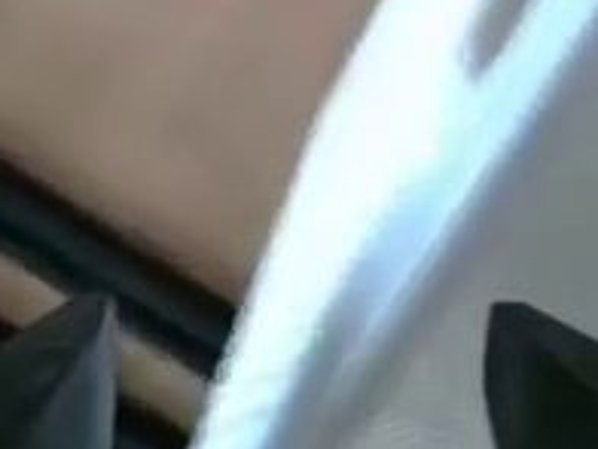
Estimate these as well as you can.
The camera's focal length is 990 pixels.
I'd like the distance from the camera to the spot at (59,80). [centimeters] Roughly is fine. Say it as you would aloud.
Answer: Twenty-nine centimetres.
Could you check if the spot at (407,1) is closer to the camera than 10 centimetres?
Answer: No.
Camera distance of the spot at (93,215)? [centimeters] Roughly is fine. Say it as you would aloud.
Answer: Thirty-one centimetres.
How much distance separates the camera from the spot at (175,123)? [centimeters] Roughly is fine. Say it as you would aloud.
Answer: Twenty-nine centimetres.
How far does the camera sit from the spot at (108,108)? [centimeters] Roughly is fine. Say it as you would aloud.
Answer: Twenty-nine centimetres.
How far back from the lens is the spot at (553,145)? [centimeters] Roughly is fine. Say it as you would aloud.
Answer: Twenty-nine centimetres.
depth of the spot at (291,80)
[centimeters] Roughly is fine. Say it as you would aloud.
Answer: Twenty-eight centimetres.
